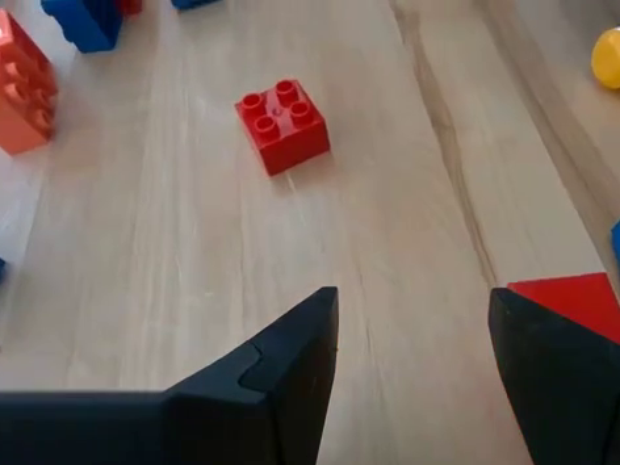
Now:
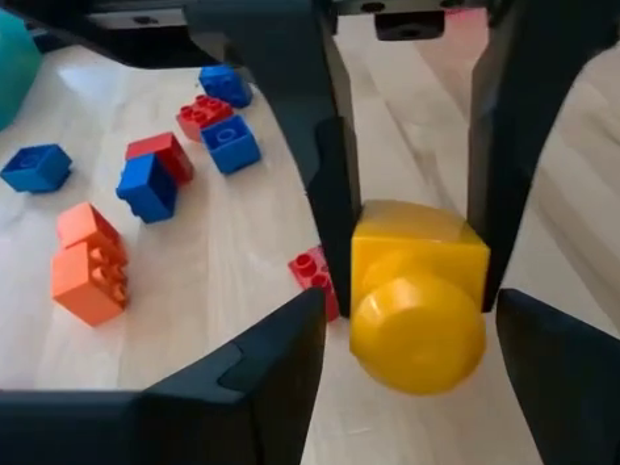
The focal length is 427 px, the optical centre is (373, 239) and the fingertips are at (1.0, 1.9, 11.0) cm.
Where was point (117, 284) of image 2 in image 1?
[40, 110]
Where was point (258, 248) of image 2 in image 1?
[207, 93]
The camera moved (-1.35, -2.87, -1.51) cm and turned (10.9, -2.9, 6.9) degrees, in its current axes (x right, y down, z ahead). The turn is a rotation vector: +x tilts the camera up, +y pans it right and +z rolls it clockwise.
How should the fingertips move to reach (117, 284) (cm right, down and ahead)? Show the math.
In image 1: (40, 110)
Lens distortion: small
With the camera's turn undone = (40, 110) rotated by (-10.9, 2.9, -6.9) degrees = (75, 234)
Disparity in y = 234 - 284 = -50 px
Pixels from centre = 234 - 239 = -5 px
Depth = (focal length × move down - pixels from centre × move ahead) / disparity = (427 × (-2.87) - (-5) × (-1.51)) / (-50) = (-1225.49 - 7.55) / (-50) = -1233.04 / (-50) = 24.7 cm
Right of the camera ≈ -15.0 cm
Down from the camera ≈ 2.6 cm
From the fingertips = (right, down, depth) - fingertips = (-15.0, 2.6, 24.7) - (1.0, 1.9, 11.0) = (-16.0, 0.7, 13.7) cm
Would closing now pinch that exact spot? no
